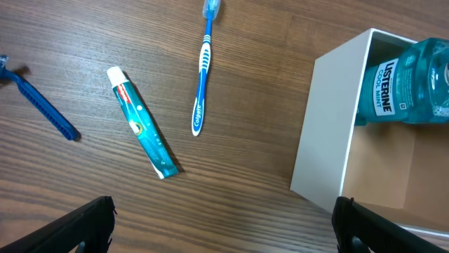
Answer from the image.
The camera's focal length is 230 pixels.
Suppose the teal toothpaste tube gets bumped leftward in the photo. Does that move it toward the centre? Answer: no
Is the horizontal gap from the teal toothpaste tube to the left edge bigger than half the image width? Answer: no
